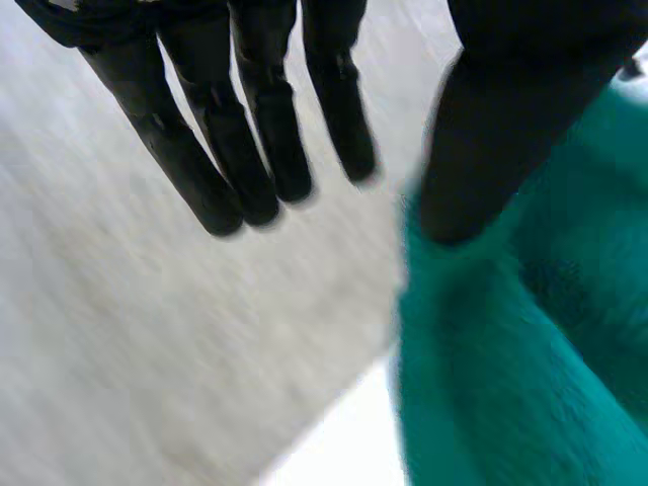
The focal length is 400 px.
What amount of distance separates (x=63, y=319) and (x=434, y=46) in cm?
78.7

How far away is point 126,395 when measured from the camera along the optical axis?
2.039 ft

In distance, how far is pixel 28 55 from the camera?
0.573 meters

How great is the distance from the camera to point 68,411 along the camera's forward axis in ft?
1.980

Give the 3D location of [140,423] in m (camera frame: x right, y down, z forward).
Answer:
(-0.294, 0.283, 0.628)

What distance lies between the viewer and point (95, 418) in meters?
0.613

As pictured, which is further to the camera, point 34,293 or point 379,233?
point 379,233

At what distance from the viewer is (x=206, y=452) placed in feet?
2.164

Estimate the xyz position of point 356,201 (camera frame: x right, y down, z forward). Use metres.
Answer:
(0.057, -0.080, 0.716)

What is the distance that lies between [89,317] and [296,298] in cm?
32.2

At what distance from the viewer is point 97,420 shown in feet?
2.011

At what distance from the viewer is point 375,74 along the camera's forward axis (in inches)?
27.95

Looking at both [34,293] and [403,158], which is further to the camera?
[403,158]

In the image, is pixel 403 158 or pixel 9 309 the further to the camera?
pixel 403 158

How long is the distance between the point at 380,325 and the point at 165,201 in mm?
431

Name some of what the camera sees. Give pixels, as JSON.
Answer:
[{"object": "cloth", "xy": [527, 385]}]

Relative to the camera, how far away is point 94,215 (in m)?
0.605

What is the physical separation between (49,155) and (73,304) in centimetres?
22.6
